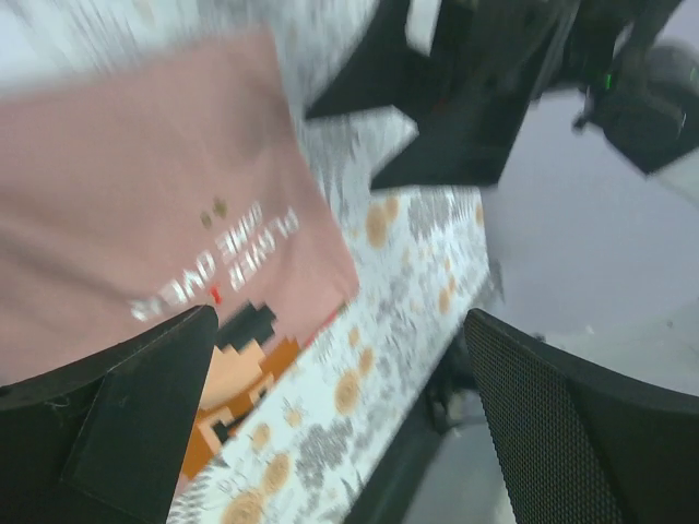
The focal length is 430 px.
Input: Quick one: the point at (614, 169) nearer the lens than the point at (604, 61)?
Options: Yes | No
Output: No
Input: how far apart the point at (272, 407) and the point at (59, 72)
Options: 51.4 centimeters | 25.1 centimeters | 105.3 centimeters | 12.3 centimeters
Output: 25.1 centimeters
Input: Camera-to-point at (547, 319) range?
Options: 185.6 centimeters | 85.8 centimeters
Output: 85.8 centimeters
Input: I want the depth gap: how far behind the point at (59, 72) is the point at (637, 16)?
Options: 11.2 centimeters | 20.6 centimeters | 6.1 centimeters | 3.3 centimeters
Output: 6.1 centimeters
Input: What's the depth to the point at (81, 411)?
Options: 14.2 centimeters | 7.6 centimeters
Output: 7.6 centimeters
